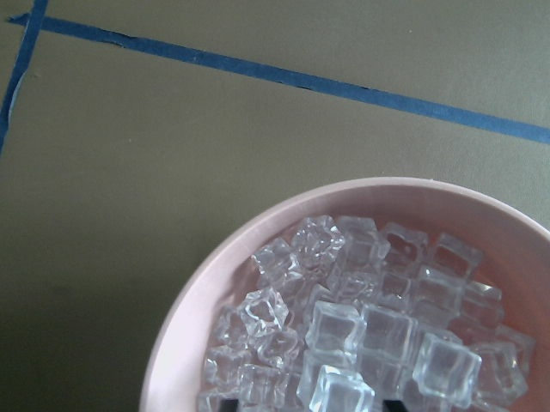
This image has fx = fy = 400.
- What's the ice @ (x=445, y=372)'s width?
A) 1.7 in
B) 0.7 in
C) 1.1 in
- C) 1.1 in
